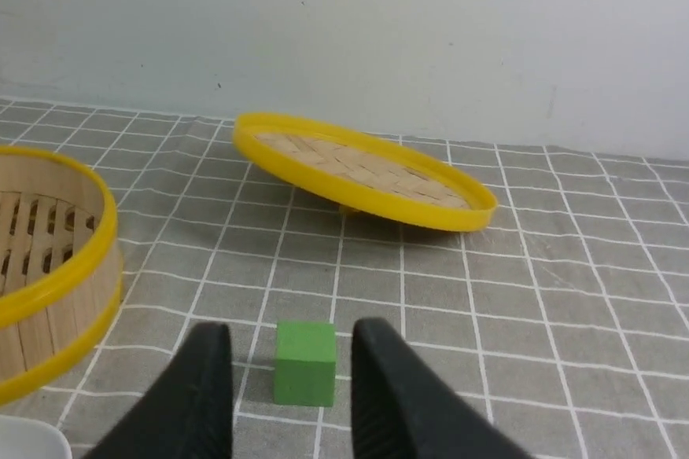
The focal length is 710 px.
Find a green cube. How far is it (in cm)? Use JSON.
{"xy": [304, 338], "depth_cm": 41.5}
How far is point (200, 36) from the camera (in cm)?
74.2
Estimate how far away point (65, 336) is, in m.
0.426
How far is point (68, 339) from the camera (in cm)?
42.9
